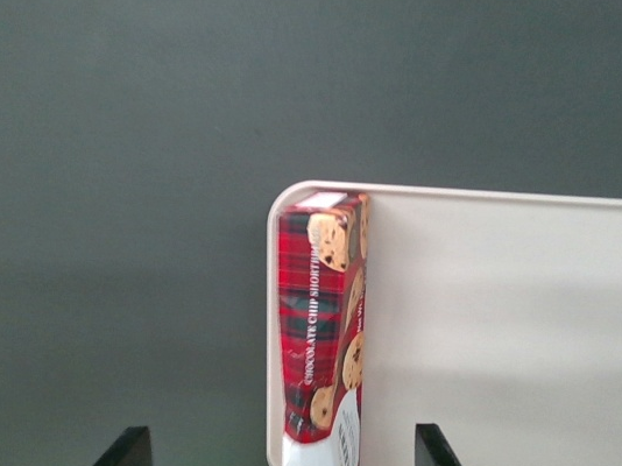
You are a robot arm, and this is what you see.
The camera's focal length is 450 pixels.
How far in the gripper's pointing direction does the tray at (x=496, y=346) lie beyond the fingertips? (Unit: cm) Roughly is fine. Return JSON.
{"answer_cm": 14}
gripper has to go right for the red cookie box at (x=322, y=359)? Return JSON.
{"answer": true}
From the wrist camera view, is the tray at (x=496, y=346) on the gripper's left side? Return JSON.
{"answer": false}
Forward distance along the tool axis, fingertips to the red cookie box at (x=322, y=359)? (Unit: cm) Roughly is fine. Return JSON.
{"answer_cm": 5}
